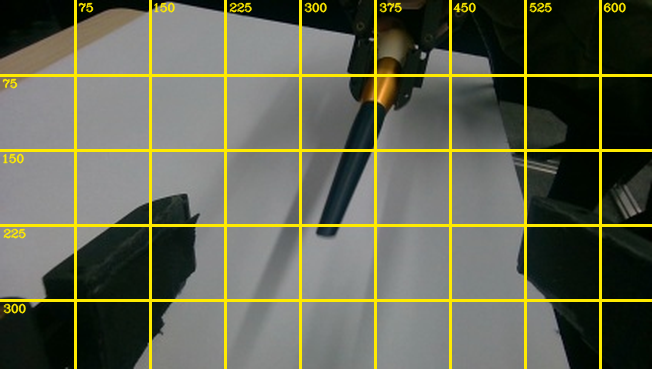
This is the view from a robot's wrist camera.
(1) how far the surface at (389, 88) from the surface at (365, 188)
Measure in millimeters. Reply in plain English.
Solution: That's roughly 99 mm.
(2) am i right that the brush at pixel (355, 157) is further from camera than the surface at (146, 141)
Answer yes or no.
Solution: No
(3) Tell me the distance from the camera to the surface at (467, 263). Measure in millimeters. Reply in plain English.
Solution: Approximately 244 mm.
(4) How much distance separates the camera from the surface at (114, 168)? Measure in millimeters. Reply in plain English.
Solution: Around 274 mm.
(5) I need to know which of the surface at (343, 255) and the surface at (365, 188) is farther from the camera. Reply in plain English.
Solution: The surface at (365, 188) is farther.
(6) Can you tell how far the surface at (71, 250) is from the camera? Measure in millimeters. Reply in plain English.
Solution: Estimated at 219 mm.
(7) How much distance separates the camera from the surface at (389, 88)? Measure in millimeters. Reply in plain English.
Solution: Roughly 209 mm.
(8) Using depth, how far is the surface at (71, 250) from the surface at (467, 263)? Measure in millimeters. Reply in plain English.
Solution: The distance is about 275 mm.
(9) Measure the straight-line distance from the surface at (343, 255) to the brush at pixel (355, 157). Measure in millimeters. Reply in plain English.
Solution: I get 79 mm.
